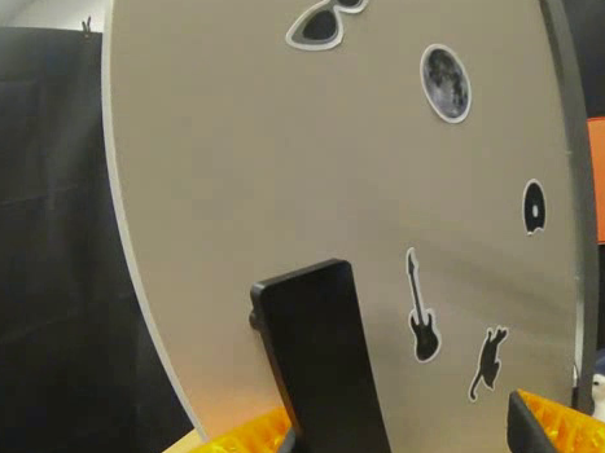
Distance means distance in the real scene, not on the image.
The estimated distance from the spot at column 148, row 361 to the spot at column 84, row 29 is 120 centimeters.
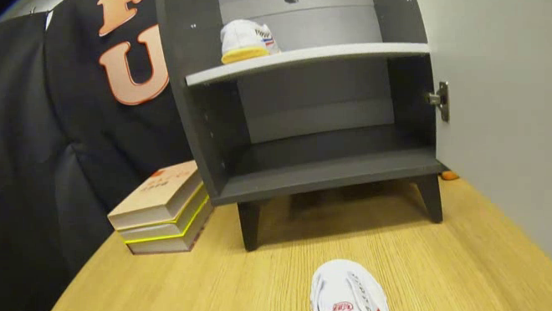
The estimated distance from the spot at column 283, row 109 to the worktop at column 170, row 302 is 49 centimeters.
